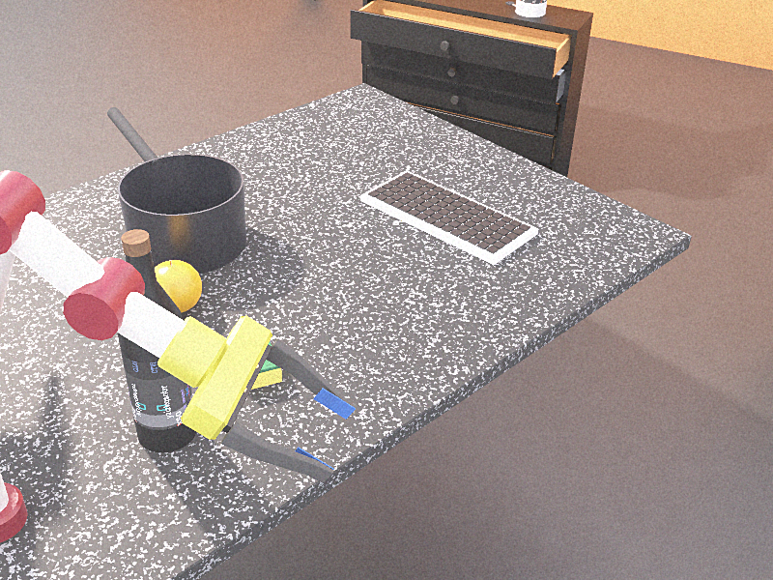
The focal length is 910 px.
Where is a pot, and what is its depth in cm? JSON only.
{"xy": [184, 193], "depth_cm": 159.6}
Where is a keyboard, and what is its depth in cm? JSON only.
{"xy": [450, 217], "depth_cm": 160.0}
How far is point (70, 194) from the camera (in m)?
1.66
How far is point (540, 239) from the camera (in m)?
1.58
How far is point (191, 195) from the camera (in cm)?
160.0
